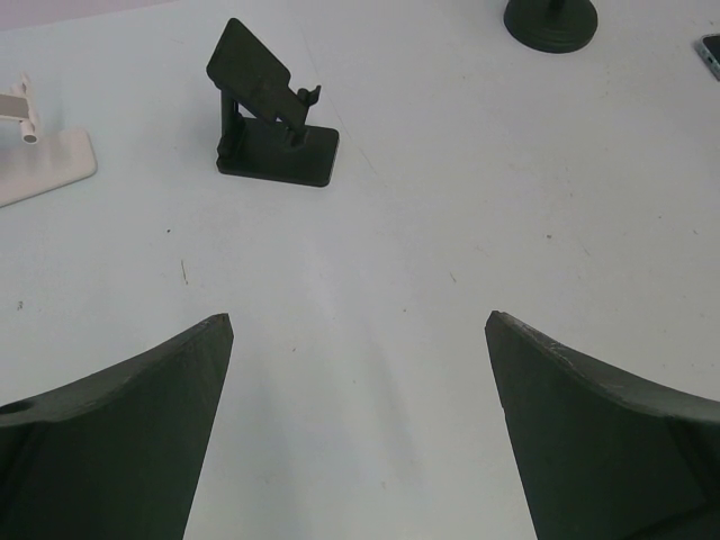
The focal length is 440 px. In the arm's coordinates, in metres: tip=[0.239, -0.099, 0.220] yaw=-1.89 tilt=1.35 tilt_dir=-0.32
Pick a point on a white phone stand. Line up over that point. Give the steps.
White phone stand: pixel (51, 162)
Going straight down, the gripper lands at: (360, 420)
Offset right in the picture ≈ -0.305 m
Offset up in the picture ≈ 0.244 m
Picture right, in the arm's axes = (cos(yaw), sin(yaw)) = (cos(-1.89), sin(-1.89)) = (-0.314, -0.949)
Picture up, in the arm's axes = (-sin(yaw), cos(yaw)) = (0.949, -0.314)
Move = offset right × picture right + offset up × picture up = -0.305 × (-0.314, -0.949) + 0.244 × (0.949, -0.314) = (0.327, 0.213) m
Target = tip + move = (0.239, -0.099) + (0.327, 0.213) = (0.566, 0.114) m
Length of the move = √(0.327² + 0.213²) = 0.390 m
Lined up already (within 0.02 m)? 0.390 ≥ 0.02, so no
